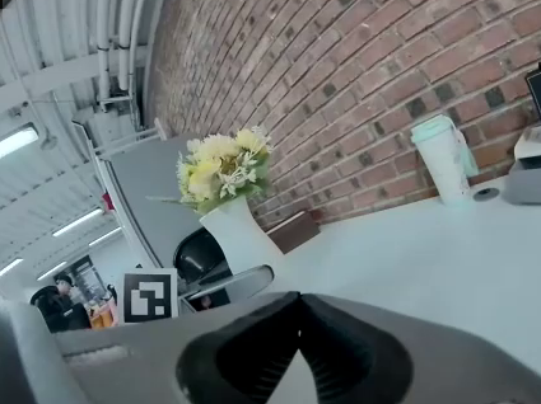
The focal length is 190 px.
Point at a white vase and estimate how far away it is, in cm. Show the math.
Pixel: (246, 245)
Endpoints: (225, 255), (262, 231)
Size in the image = √((262 − 225)² + (255 − 231)²) = 44 px
Physical size ≈ 6.7 cm
Distance from the camera = focal length × physical size / size in the image = 190 × 6.7 / 44 = 28.9 cm
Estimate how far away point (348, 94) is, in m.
0.501
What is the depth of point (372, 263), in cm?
37.3
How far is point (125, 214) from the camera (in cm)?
69.7
